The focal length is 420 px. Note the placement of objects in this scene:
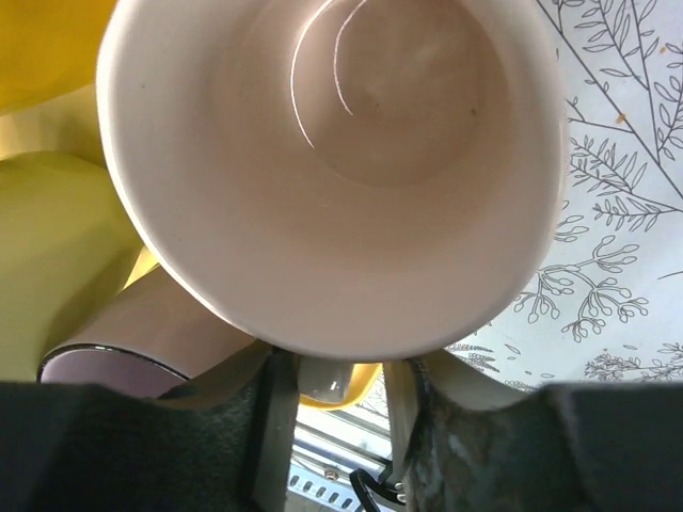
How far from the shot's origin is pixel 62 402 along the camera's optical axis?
34mm

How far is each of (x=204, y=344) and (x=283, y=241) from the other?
50 mm

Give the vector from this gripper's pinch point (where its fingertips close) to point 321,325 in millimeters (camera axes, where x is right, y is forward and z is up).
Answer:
(-5, -51, 3)

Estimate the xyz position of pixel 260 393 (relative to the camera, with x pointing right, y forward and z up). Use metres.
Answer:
(-0.015, 0.072, -0.023)

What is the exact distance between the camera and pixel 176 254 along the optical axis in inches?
3.71

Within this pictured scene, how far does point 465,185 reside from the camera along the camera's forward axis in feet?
0.368

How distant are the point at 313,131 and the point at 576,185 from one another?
0.323ft

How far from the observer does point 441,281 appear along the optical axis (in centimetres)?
9.6

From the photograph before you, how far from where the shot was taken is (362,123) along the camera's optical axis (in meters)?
0.142

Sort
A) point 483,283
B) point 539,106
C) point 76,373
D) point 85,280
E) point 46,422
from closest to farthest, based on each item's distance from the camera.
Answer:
point 46,422 → point 539,106 → point 483,283 → point 76,373 → point 85,280

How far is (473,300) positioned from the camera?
0.292 feet

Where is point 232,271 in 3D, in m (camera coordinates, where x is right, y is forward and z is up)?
(-0.027, 0.101, -0.003)

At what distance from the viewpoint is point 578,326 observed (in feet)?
0.611

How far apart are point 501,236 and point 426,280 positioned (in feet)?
0.066

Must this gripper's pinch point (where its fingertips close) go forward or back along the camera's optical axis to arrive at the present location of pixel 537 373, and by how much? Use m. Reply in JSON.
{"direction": "forward", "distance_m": 0.057}

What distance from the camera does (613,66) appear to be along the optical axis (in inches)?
5.16

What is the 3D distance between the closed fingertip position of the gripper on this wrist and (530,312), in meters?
0.093

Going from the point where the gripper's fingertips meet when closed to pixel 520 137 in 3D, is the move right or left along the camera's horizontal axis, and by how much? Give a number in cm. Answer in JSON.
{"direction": "right", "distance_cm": 3.4}

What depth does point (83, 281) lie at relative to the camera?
165 millimetres

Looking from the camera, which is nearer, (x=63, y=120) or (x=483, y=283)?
(x=483, y=283)

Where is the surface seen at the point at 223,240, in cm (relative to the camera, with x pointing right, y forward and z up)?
(-3.0, 10.3, 0.5)

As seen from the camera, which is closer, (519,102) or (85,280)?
(519,102)

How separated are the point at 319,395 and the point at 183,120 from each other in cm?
8.2

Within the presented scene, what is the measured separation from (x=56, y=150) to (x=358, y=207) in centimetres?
15.7

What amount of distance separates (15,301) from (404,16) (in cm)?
15.5

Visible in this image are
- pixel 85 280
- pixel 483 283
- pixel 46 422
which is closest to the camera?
pixel 46 422
